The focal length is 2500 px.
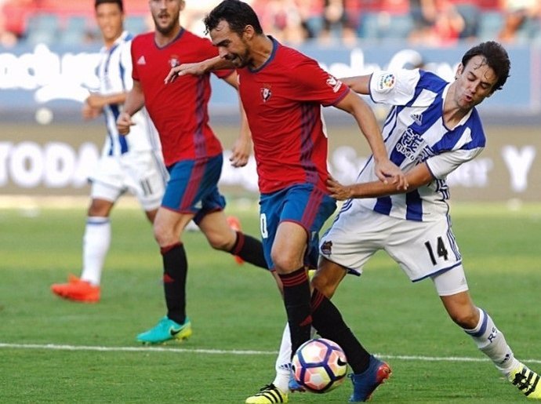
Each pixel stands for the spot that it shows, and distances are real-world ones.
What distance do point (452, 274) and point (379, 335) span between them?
464 cm

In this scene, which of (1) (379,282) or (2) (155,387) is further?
(1) (379,282)

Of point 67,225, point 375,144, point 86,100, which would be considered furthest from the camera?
point 67,225

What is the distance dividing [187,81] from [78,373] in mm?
3592

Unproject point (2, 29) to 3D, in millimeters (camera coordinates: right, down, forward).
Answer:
(-6019, -3877, 56094)

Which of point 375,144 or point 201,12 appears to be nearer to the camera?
point 375,144

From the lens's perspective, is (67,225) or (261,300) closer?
(261,300)

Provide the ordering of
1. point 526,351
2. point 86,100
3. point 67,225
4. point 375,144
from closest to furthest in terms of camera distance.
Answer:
point 375,144 < point 526,351 < point 86,100 < point 67,225

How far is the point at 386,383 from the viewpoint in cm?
1441

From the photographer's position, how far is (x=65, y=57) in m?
50.7

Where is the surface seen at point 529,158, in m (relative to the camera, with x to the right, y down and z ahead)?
(4.30, -0.73, 41.44)

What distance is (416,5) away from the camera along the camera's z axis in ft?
184

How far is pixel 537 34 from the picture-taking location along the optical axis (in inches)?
2064

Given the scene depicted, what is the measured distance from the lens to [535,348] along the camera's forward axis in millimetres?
16844

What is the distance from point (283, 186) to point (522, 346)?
4041 millimetres

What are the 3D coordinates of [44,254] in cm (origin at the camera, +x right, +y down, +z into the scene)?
(-270, 63, 2978)

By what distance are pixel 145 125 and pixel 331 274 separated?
941 centimetres

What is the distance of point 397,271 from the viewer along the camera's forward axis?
2703 cm

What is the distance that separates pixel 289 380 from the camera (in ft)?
43.7

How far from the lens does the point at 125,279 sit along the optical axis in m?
25.4

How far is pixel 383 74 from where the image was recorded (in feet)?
44.9

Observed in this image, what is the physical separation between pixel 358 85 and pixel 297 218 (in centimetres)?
119

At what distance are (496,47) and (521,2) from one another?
4133 cm
